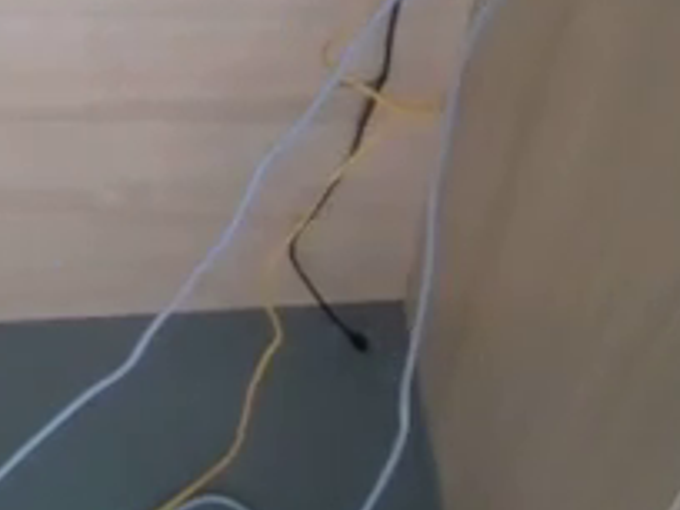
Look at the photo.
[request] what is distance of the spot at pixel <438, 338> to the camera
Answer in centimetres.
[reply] 111.1
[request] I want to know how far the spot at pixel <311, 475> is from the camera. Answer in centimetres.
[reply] 113.0
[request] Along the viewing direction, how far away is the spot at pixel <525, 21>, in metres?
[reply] 0.812
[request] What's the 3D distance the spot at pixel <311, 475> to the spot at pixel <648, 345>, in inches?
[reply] 21.4
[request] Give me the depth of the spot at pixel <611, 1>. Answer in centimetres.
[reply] 66.9
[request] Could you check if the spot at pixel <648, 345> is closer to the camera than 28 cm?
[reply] No
